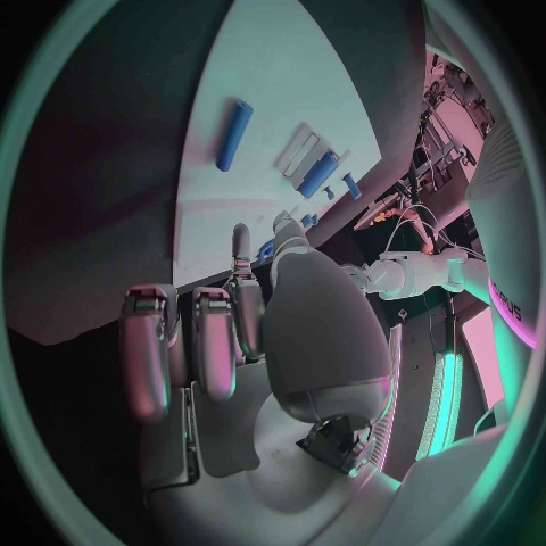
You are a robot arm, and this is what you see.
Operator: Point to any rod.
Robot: 233,134
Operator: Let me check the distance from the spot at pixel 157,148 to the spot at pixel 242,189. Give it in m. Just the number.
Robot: 0.107
